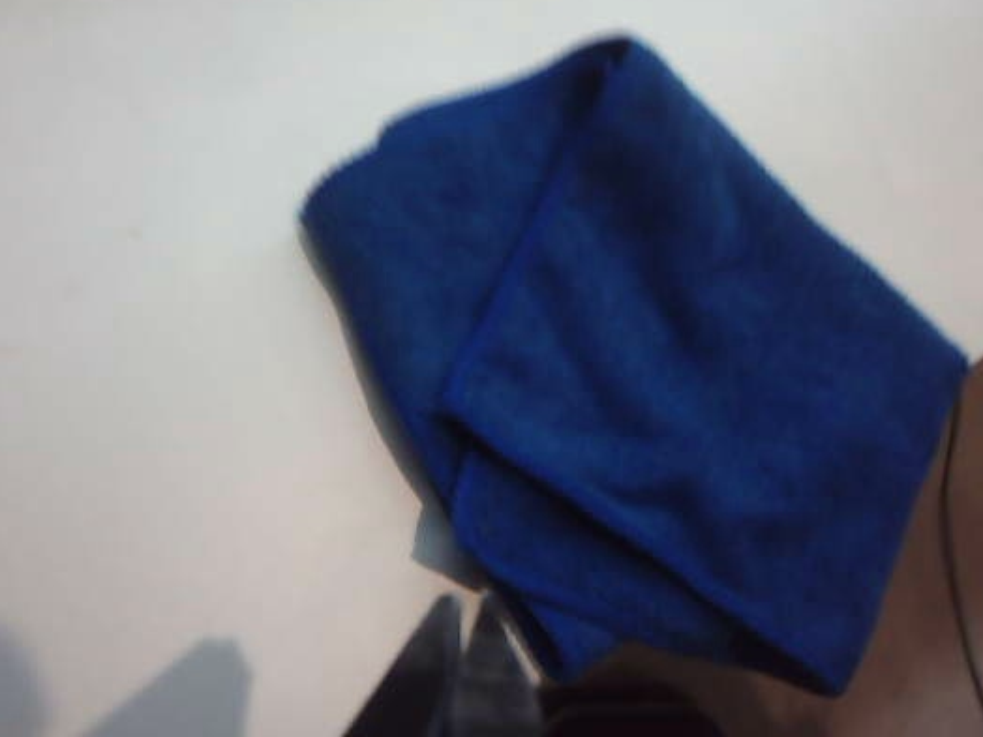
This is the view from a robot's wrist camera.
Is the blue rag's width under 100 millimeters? no
